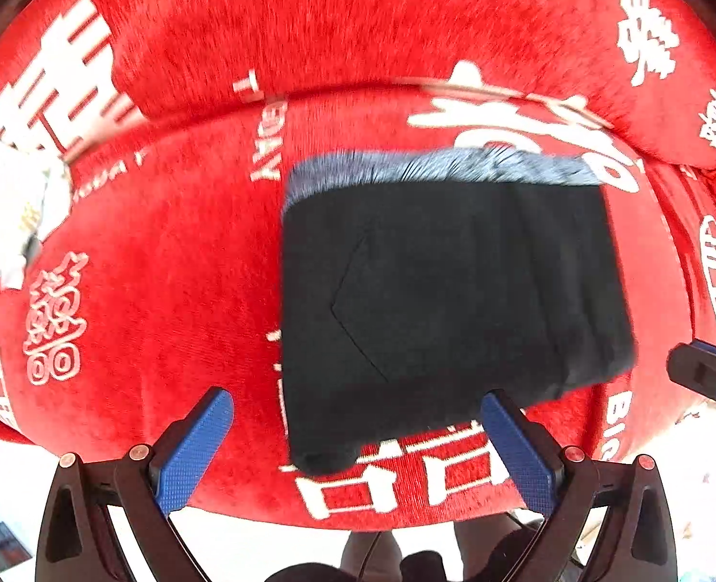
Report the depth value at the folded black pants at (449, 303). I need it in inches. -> It's about 6.9 inches away.
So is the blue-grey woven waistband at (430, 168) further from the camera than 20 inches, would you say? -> No
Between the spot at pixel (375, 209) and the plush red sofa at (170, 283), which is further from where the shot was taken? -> That's the plush red sofa at (170, 283).
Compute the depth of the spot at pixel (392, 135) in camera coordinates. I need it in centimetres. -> Roughly 31.3 centimetres.
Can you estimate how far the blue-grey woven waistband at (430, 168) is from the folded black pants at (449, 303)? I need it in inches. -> approx 3.7 inches
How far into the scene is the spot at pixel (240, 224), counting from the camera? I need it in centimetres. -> 30.4 centimetres, roughly.
